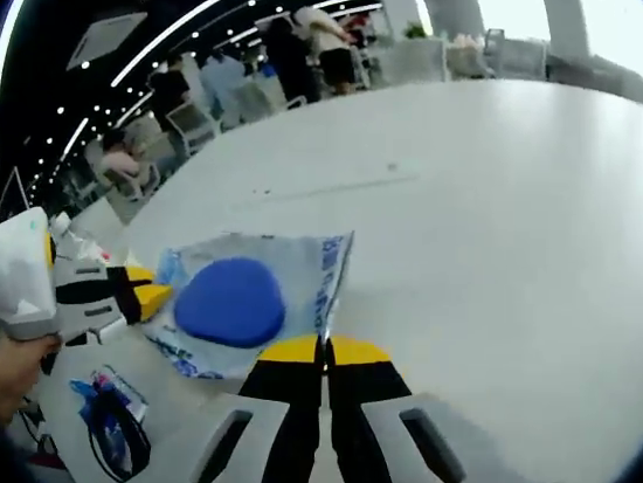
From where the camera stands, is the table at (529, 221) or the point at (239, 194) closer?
the table at (529, 221)
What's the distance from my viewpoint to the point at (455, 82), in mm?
607 mm
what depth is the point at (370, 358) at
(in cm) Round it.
9 cm
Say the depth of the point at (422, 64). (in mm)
1450 mm
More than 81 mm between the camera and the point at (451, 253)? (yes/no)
yes
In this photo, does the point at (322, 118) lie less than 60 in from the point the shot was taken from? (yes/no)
yes
